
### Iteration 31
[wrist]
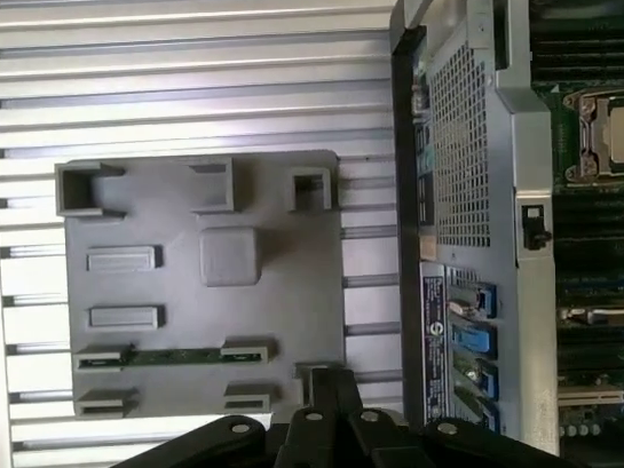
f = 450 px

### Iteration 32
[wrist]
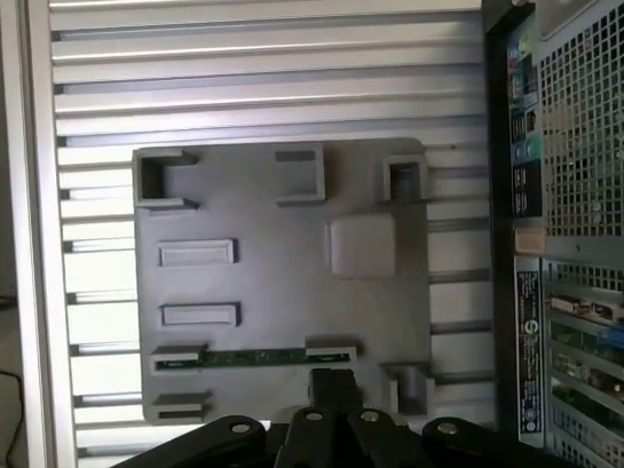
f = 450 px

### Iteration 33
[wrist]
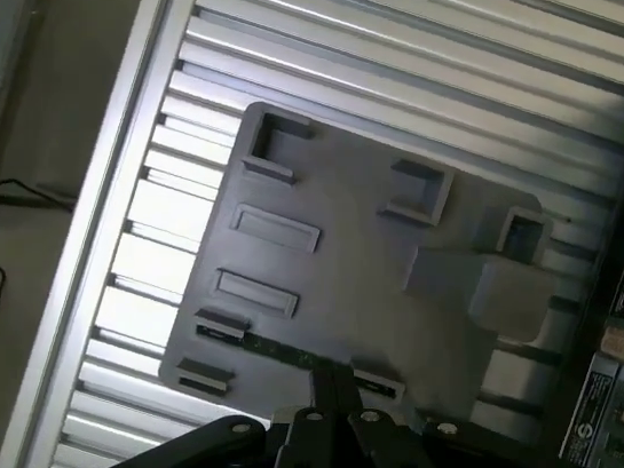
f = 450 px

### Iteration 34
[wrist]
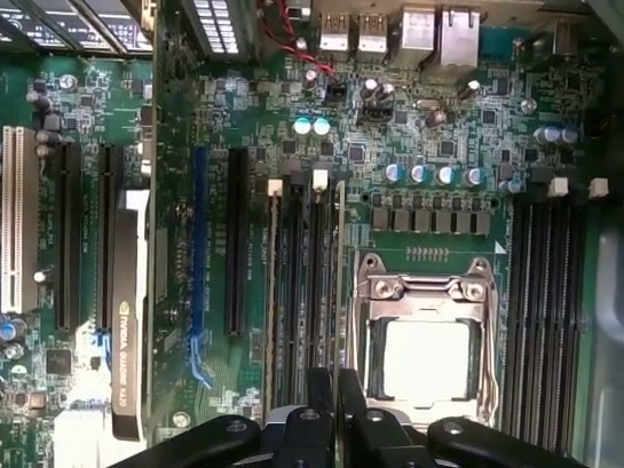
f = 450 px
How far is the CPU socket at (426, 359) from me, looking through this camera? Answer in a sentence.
In this image, the depth of the CPU socket at (426, 359) is roughly 0.224 m.
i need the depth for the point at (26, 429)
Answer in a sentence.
In camera coordinates, the point at (26, 429) has a depth of 0.216 m.
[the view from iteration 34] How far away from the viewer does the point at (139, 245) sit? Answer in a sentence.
The distance from the camera to the point at (139, 245) is 0.152 m.
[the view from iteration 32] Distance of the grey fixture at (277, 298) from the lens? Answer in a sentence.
Looking through the camera, the grey fixture at (277, 298) is about 0.333 m away.
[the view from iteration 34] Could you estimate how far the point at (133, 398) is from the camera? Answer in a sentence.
Relative to the camera, the point at (133, 398) sits at a depth of 0.152 m.
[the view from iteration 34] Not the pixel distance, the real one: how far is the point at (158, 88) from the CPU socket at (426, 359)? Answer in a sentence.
The segment joining the point at (158, 88) and the CPU socket at (426, 359) has a length of 0.172 m.
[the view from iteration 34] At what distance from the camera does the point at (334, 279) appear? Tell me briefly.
The depth of the point at (334, 279) is 0.223 m.
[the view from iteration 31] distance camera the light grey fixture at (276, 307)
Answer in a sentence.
The light grey fixture at (276, 307) is at a depth of 0.356 m.
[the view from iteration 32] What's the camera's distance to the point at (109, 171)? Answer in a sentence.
The point at (109, 171) lies at roughly 0.338 m from the camera.
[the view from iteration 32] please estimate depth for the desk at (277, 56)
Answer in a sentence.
Looking through the camera, the desk at (277, 56) is about 0.343 m away.
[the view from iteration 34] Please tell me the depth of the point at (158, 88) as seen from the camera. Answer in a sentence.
Looking through the camera, the point at (158, 88) is about 0.151 m away.
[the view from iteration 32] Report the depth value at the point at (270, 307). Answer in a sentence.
The point at (270, 307) lies at roughly 0.333 m from the camera.
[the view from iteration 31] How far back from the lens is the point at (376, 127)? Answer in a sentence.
The range from the camera to the point at (376, 127) is 0.366 m.
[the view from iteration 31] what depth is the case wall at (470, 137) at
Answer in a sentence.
The range from the camera to the case wall at (470, 137) is 0.245 m.
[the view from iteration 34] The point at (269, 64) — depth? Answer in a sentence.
The estimated depth of the point at (269, 64) from the camera is 0.223 m.
